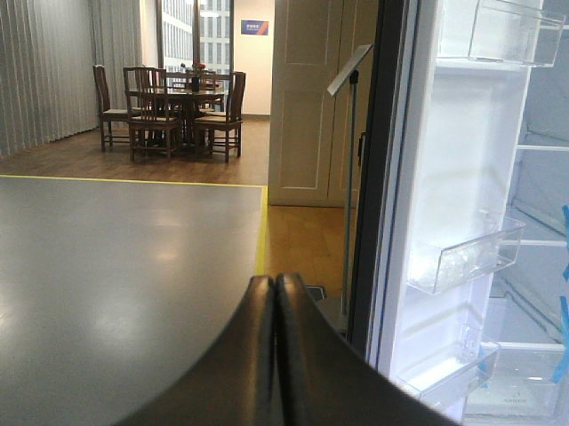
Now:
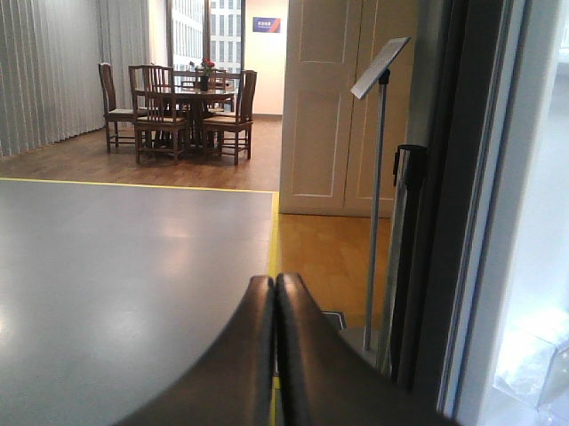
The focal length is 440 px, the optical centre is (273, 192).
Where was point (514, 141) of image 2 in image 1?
[411, 116]
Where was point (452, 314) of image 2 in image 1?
[379, 234]
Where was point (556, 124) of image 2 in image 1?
[446, 106]
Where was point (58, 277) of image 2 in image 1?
[66, 259]
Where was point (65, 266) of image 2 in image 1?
[72, 250]
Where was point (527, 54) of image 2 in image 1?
[417, 60]
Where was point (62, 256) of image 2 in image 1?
[69, 242]
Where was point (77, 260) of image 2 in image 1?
[83, 246]
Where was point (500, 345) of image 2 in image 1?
[410, 253]
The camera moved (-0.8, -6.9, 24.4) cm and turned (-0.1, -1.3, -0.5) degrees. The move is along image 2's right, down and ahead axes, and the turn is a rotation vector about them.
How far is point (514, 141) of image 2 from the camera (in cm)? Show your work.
Match in image 1: (411, 116)
Lens distortion: small
Without the rotation = (411, 116) rotated by (0.1, 1.3, 0.5) degrees = (423, 116)
Disparity in x = 423 − 514 = -91 px
Pixels from centre = 423 − 273 = 150 px
Depth = (focal length × move right − pixels from centre × move ahead) ÷ disparity = (440 × (-0.8) − 150 × 24.4) ÷ (-91) = (-352 − 3660) ÷ (-91) = -4012 ÷ (-91) = 44.1 cm
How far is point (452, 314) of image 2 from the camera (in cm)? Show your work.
Match in image 1: (379, 234)
Lens distortion: small
Without the rotation = (379, 234) rotated by (0.1, 1.3, 0.5) degrees = (389, 234)
Disparity in y = 234 − 314 = -80 px
Pixels from centre = 234 − 192 = 42 px
Depth = (focal length × move down − pixels from centre × move ahead) ÷ disparity = (440 × (-6.9) − 42 × 24.4) ÷ (-80) = (-3036 − 1024.8) ÷ (-80) = -4060.8 ÷ (-80) = 50.8 cm
